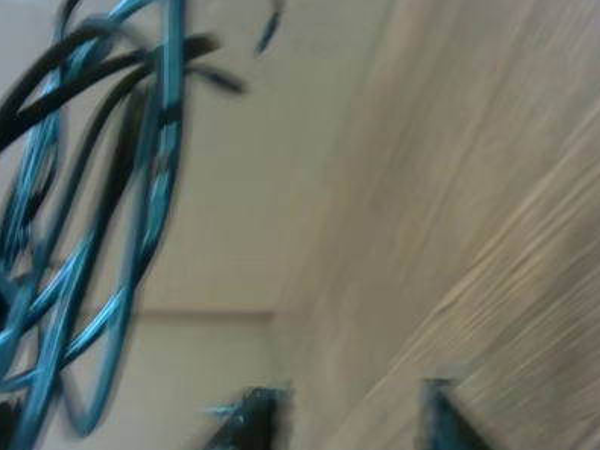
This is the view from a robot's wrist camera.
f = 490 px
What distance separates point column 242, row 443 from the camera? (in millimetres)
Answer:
About 71 mm
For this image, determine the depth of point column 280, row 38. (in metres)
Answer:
About 0.665 m
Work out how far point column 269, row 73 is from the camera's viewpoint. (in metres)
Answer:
About 0.703 m
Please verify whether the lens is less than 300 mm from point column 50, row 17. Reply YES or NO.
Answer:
NO
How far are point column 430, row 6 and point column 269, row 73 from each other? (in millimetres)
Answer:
About 251 mm
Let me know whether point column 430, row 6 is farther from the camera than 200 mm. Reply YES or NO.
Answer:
YES
